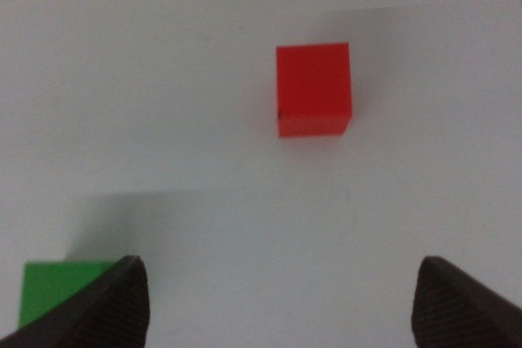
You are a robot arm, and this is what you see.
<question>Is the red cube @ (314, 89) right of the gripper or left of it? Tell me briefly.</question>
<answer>Looks like right.</answer>
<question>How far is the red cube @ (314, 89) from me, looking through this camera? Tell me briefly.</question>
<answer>About 28.9 centimeters.</answer>
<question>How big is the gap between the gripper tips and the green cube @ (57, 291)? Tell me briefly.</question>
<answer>roughly 20.1 centimeters</answer>
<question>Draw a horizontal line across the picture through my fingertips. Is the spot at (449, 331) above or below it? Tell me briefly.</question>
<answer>In the picture, the spot at (449, 331) is below the fingertips.</answer>
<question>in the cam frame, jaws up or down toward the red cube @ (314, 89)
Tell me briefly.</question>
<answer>Looks like up.</answer>
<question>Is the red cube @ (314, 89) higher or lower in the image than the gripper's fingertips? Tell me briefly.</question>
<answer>In the image, the red cube @ (314, 89) appears higher than the gripper's fingertips.</answer>
